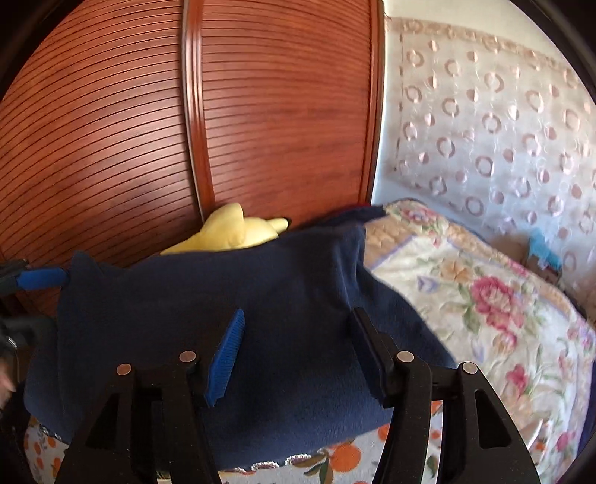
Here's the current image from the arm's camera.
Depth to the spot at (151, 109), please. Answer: ~387 mm
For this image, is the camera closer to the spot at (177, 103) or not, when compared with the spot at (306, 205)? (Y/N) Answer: Y
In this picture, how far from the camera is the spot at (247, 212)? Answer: ~723 mm
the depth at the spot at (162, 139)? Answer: ~450 mm
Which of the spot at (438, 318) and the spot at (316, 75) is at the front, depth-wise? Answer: The spot at (438, 318)
